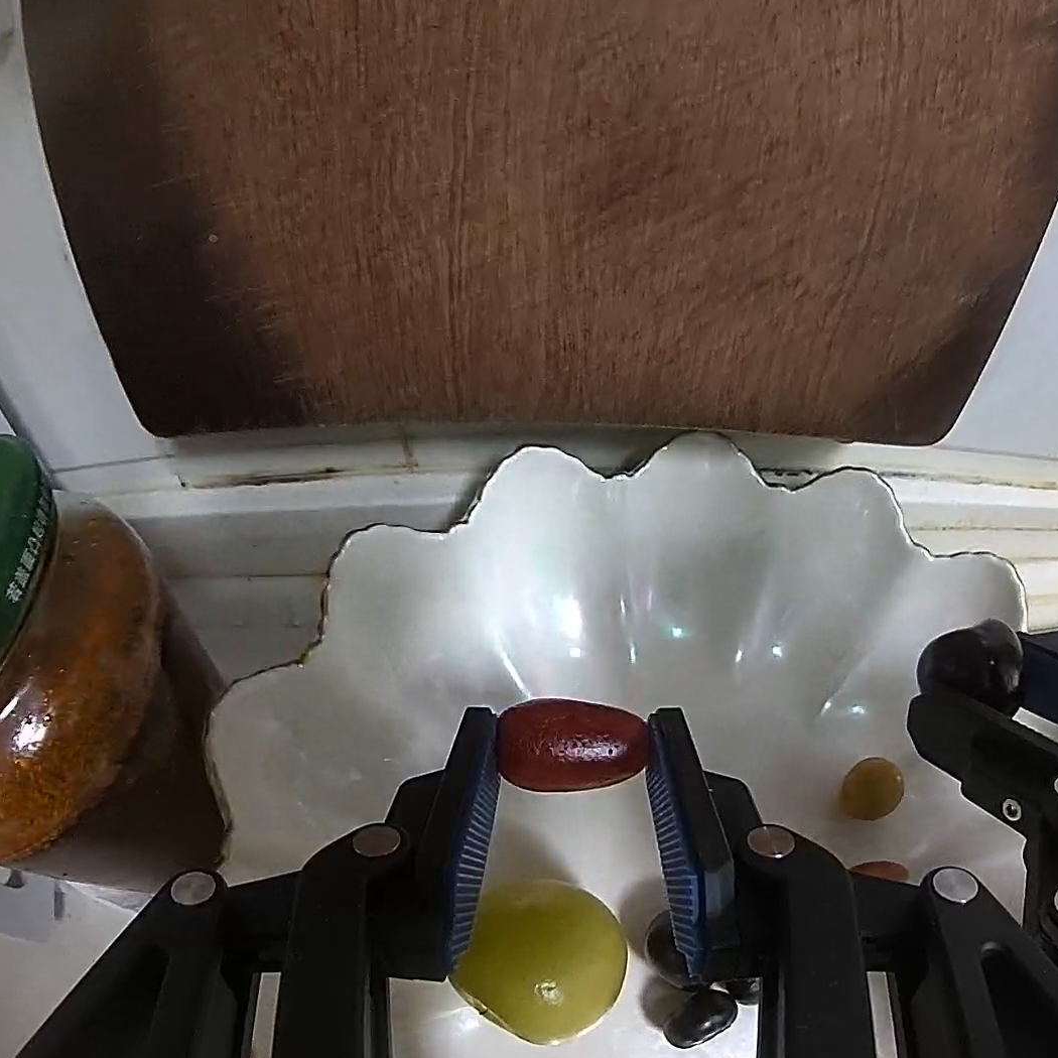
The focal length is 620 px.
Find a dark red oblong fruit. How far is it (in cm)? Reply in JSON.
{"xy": [572, 748], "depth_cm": 11.3}
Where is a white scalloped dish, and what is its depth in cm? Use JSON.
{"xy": [933, 579], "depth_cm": 20.1}
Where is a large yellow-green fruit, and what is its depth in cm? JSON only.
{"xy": [545, 962], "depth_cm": 12.8}
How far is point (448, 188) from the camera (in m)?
0.118
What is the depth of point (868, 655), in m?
0.218
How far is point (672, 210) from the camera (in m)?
0.125
